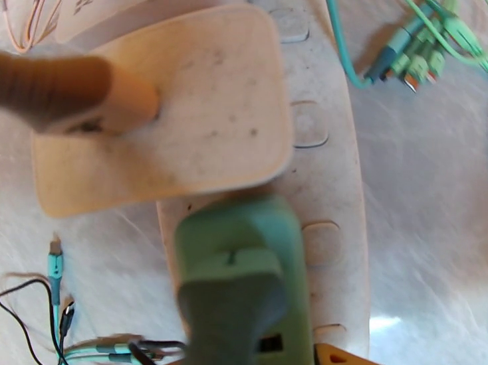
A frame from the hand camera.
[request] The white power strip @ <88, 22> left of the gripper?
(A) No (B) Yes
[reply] (B) Yes
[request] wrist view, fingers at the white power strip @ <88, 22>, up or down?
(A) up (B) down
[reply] (A) up
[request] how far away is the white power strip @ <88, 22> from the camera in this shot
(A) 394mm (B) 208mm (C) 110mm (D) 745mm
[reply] (C) 110mm
